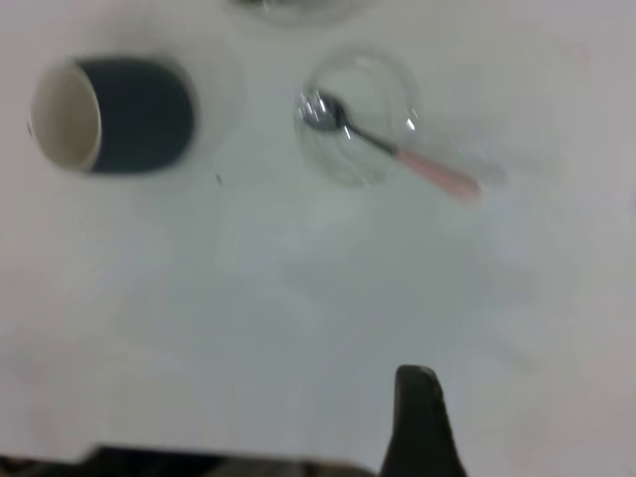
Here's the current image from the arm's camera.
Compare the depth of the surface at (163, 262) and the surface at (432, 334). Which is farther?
surface at (163, 262)
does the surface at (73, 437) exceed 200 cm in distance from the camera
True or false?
false
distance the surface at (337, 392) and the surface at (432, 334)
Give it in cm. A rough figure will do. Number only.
10
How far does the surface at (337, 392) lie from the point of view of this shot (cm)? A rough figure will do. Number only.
46
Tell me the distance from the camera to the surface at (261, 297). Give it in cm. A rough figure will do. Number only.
48
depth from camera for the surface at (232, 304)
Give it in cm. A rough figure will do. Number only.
50
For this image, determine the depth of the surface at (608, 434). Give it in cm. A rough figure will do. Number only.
36
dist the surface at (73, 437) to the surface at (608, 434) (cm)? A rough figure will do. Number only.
54
